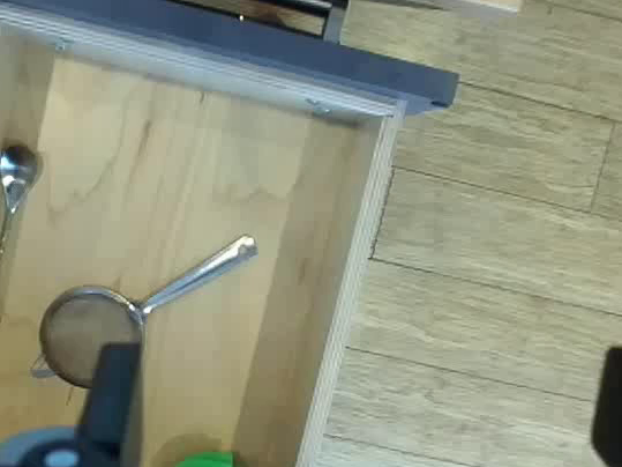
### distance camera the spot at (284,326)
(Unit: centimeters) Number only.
63.3

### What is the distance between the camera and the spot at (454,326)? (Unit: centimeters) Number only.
132.3

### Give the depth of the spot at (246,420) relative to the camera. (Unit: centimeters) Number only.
63.4

